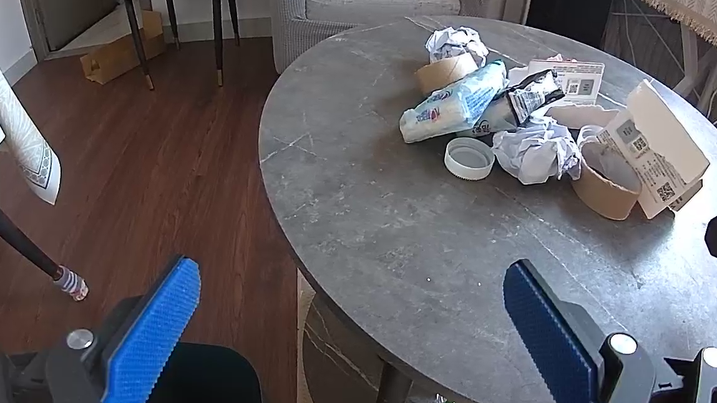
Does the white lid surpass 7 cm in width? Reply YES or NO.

NO.

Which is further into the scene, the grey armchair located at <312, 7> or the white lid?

The grey armchair.

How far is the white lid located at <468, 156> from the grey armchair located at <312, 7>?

93.6 cm.

